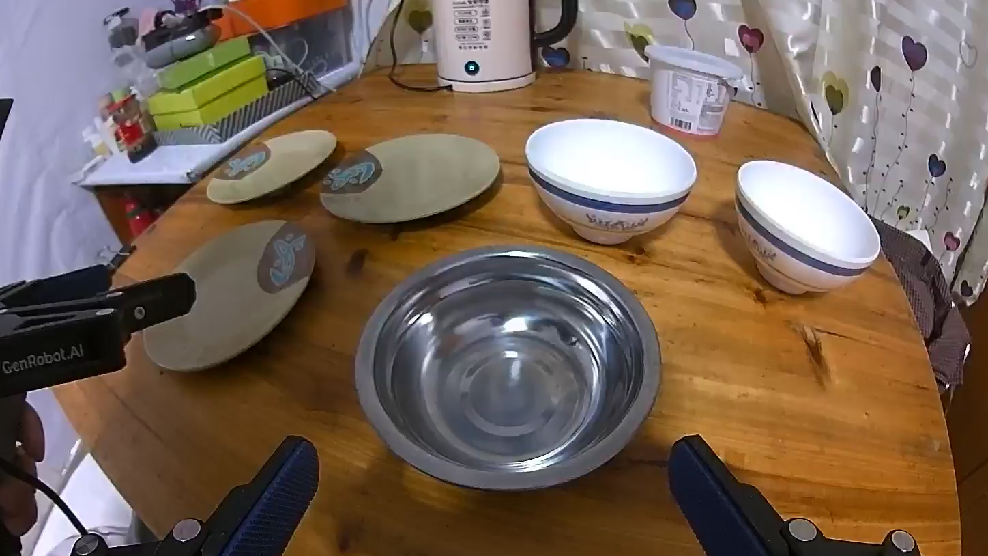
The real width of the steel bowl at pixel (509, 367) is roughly 13 cm.
